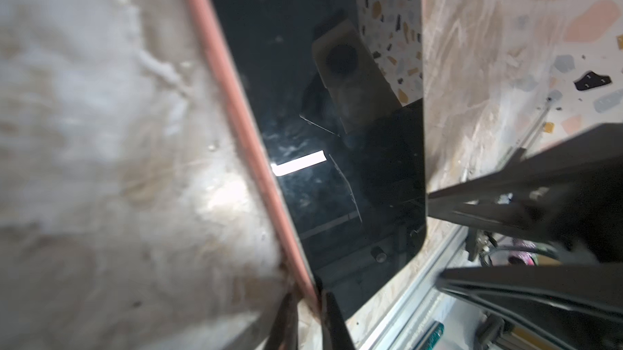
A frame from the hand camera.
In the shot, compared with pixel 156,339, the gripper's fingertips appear higher.
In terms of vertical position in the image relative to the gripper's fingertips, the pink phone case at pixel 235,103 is further up.
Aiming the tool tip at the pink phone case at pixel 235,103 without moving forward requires 1.8 cm to the left and 7.7 cm up.
